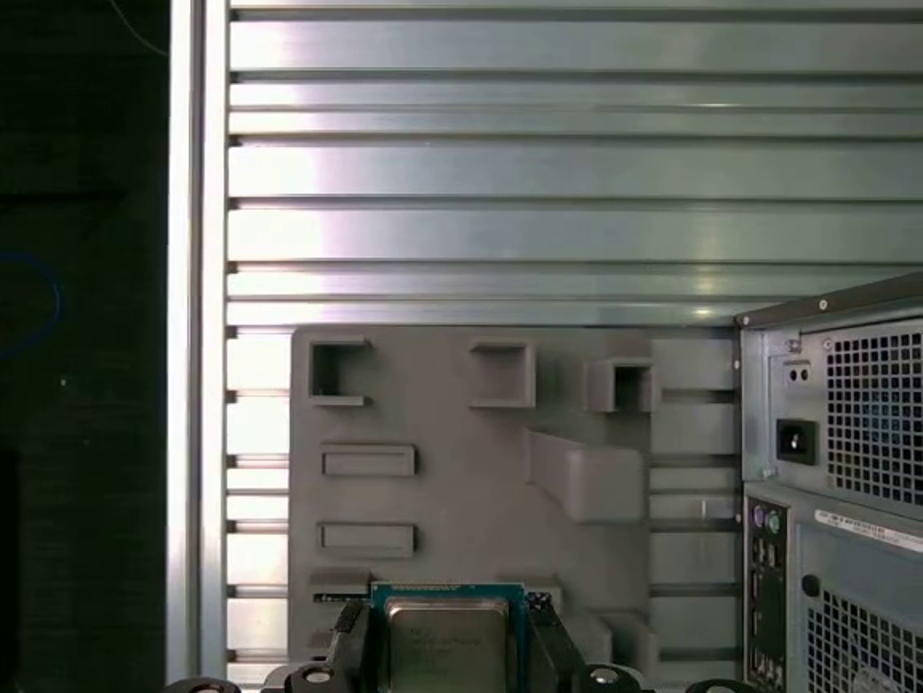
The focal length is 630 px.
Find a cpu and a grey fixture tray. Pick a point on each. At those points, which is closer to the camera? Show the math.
Cpu: pixel (445, 664), depth ≈ 14.8 cm
Grey fixture tray: pixel (539, 469), depth ≈ 34.7 cm
Comparison: 14.8 < 34.7
Closer to the camera: cpu
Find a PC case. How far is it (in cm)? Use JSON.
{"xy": [845, 503], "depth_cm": 30.2}
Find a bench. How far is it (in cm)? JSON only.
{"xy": [539, 180], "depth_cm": 39.2}
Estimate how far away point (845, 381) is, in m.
0.310
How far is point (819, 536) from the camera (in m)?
0.309
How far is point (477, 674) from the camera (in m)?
0.149
